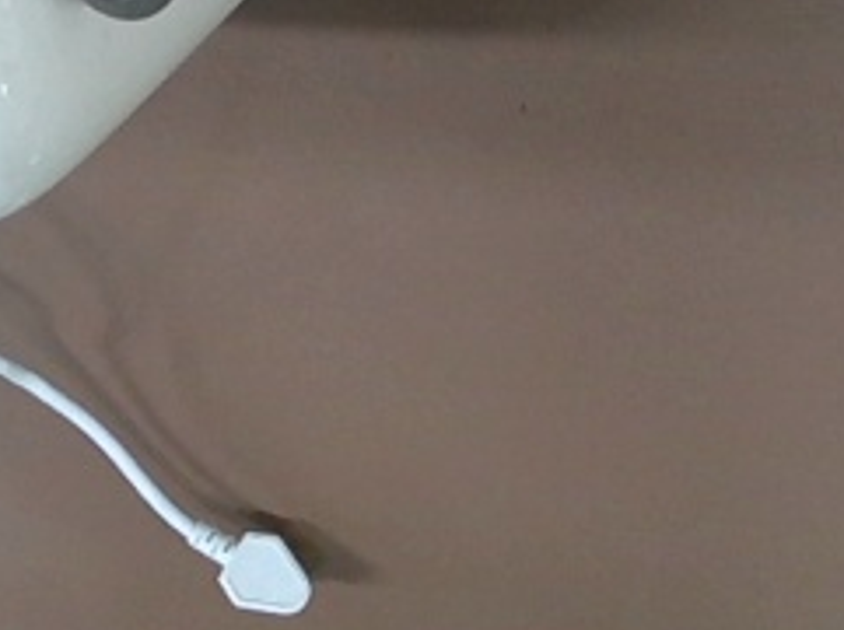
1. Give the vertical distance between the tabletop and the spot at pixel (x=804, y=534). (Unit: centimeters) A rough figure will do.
Its height is 0 cm.
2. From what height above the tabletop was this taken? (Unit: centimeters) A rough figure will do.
The camera is at 33 cm.
